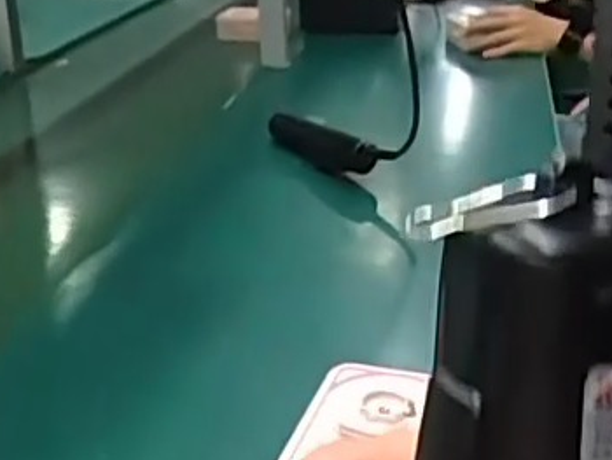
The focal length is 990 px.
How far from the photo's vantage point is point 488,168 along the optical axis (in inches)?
70.16

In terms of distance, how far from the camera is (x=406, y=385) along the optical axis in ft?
2.014

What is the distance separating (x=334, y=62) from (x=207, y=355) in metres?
0.840

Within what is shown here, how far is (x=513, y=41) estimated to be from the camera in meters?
1.547

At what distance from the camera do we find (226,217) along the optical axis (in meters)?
1.039

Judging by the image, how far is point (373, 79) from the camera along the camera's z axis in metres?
1.548

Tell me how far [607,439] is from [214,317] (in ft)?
2.538

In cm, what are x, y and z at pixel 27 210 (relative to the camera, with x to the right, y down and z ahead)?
(-35.3, -2.6, 127.7)

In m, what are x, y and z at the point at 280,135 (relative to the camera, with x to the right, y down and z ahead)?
(-0.029, -0.112, 1.166)

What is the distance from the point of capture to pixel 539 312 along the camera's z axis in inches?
5.41

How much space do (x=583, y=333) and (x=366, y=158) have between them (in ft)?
2.953

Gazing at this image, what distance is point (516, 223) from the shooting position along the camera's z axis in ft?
0.460

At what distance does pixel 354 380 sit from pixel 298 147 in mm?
573

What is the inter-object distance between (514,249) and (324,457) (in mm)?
62

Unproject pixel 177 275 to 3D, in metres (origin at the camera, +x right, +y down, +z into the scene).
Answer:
(-0.121, 0.042, 0.947)

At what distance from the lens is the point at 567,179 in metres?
0.144

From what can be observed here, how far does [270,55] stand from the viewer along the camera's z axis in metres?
1.808
